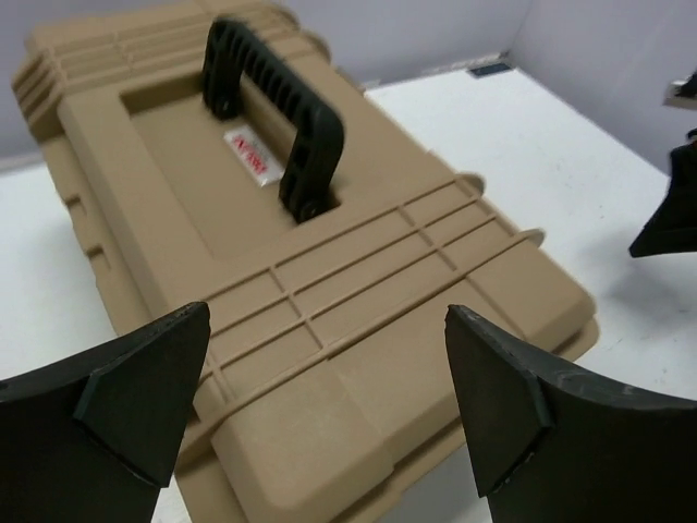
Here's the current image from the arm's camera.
Query: When you look at this photo, can you tell me which of the two, pixel [674, 27] or pixel [286, 315], is positioned farther away from the camera that took it? Reply in plain English.
Result: Pixel [674, 27], it's more distant.
Query: Which one is closer to the lens, pixel [642, 117] or pixel [449, 384], in this image? Reply in plain English.
Result: Pixel [449, 384] is closest.
Query: What depth would a depth sensor at the camera report for pixel [188, 113]? Reply in plain English.
Result: The camera is 12.6 in from pixel [188, 113].
Query: depth from camera for pixel [585, 218]
Reply in plain English.
Result: It's 23.9 in away.
